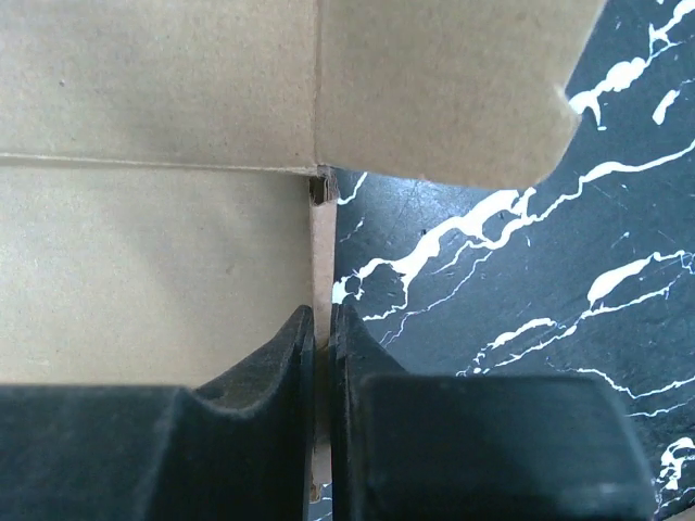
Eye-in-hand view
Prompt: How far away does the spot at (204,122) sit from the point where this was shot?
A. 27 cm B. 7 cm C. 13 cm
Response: C.

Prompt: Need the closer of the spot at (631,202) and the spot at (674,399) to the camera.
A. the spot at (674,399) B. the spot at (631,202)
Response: B.

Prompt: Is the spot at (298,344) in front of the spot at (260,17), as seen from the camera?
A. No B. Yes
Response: B.

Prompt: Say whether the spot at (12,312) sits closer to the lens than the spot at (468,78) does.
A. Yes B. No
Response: B.

